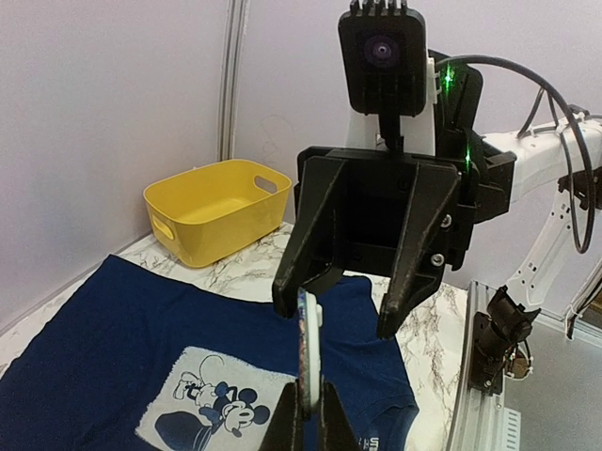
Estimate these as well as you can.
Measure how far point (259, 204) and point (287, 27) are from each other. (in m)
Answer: roughly 0.423 m
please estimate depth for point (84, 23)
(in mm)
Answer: roughly 354 mm
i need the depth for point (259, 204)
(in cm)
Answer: roughly 64.2 cm
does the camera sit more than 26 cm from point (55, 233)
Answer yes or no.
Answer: yes
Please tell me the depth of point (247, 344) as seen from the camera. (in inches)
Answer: roughly 18.7 in
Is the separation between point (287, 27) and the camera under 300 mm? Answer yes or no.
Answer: no
